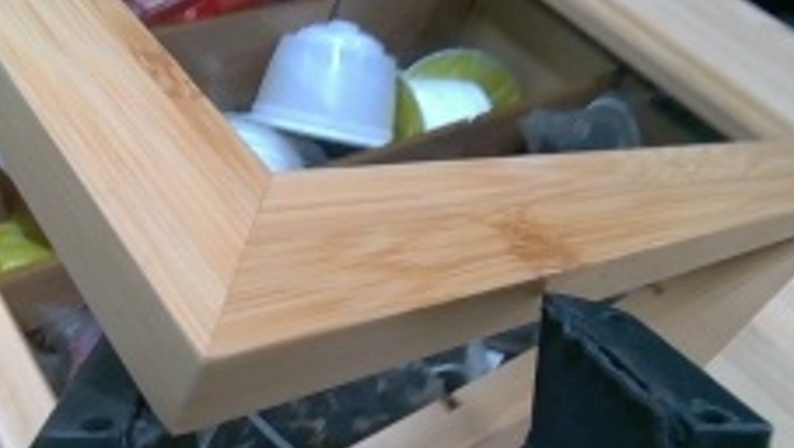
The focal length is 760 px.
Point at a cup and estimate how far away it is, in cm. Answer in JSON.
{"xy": [323, 99], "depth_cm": 22.6}
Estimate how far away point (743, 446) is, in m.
0.068
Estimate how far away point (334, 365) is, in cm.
8.5
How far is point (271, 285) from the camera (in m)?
0.082
